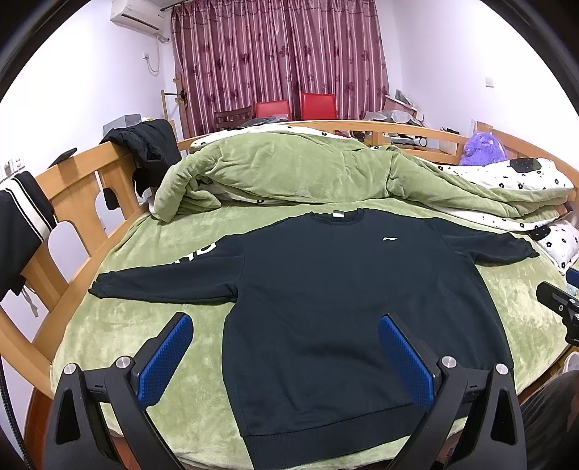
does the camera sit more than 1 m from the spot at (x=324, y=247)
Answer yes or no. no
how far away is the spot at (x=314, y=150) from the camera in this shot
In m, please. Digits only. 0.827
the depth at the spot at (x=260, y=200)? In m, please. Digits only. 0.782
